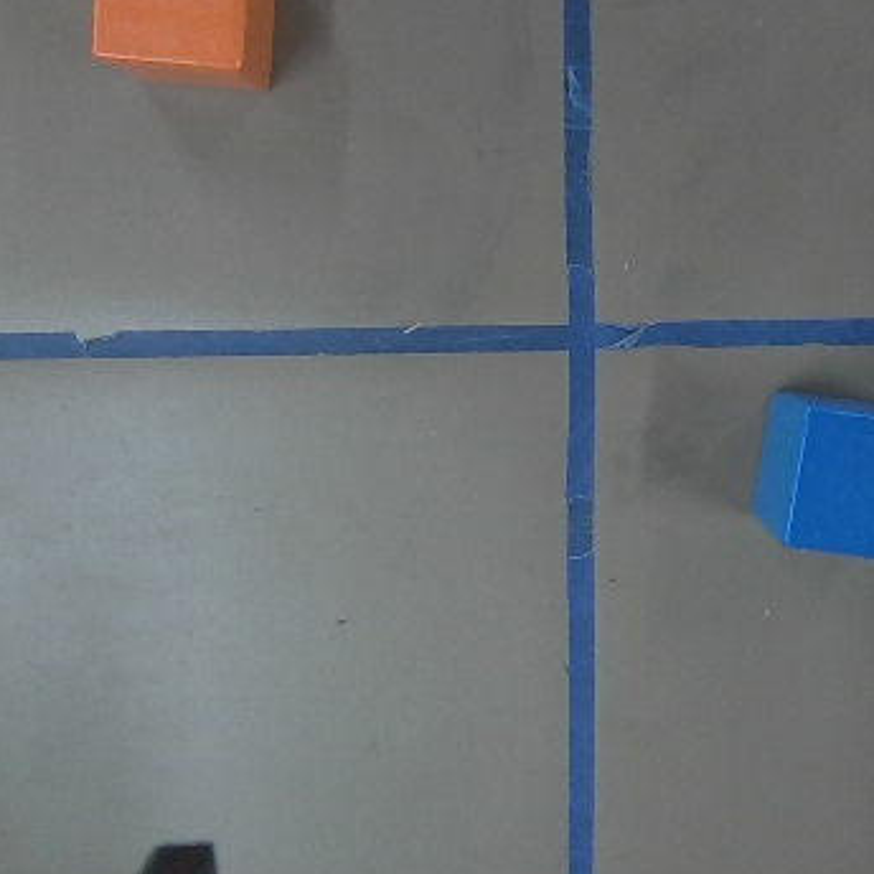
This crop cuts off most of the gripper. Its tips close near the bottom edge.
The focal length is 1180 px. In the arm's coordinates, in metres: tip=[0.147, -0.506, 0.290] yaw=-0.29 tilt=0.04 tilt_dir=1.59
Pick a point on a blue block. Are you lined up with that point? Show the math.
Blue block: at (847, 468)
Spot straight below the gripper: (525, 529)
Gap right in the picture ≈ 0.107 m
Gap up in the picture ≈ 0.027 m
Picture right, in the arm's axes = (cos(yaw), sin(yaw)) = (cos(-0.29), sin(-0.29)) = (0.958, -0.286)
Picture up, in the arm's axes = (-sin(yaw), cos(yaw)) = (0.286, 0.958)
Move = gap right × picture right + gap up × picture up = 0.107 × (0.958, -0.286) + 0.027 × (0.286, 0.958) = (0.110, -0.005) m
Target = tip + move = (0.147, -0.506) + (0.110, -0.005) = (0.257, -0.511) m
Length of the move = √(0.110² + (-0.005)²) = 0.110 m
Lined up (within 0.02 m)? 0.110 ≥ 0.02, so no
